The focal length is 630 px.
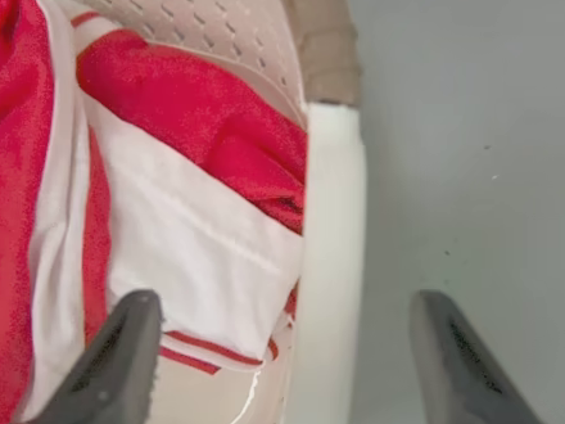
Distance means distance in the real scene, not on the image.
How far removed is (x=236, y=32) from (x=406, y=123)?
0.09m

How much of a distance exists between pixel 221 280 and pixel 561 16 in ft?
0.57

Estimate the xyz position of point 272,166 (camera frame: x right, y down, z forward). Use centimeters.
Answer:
(-0.4, -1.8, 24.7)

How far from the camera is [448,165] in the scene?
10.73 inches

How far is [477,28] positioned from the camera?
271 mm

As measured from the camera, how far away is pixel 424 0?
27.4 cm

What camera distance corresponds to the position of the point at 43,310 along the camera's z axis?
24.0cm

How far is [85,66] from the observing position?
247mm

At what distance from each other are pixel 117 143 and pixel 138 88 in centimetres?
2.4

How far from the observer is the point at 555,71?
0.27 metres

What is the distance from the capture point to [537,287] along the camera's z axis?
0.27 meters

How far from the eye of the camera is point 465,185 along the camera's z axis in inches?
10.68

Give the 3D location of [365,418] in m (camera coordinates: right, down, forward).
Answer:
(0.036, 0.091, 0.276)

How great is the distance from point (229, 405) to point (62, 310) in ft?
0.28

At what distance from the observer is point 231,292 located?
240 millimetres

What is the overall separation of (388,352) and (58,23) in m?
0.18

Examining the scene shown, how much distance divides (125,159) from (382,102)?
110 millimetres

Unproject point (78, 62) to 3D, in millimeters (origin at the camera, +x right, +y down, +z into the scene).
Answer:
(-78, -57, 246)
